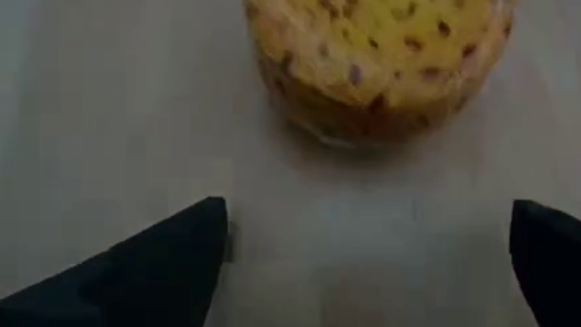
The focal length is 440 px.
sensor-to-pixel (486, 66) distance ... 0.090 m
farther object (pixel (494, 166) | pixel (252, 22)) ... pixel (494, 166)
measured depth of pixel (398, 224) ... 0.114 m
